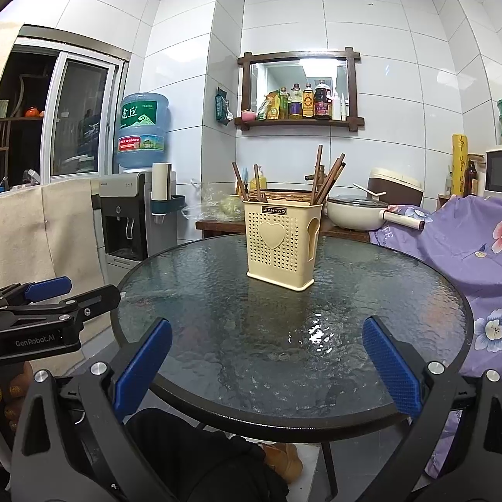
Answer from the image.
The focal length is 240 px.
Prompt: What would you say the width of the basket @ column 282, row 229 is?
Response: approximately 136 mm

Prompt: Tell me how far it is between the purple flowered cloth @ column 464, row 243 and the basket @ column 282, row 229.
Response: approximately 762 mm

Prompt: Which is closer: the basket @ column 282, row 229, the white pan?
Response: the basket

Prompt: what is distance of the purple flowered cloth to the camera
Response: approximately 665 mm

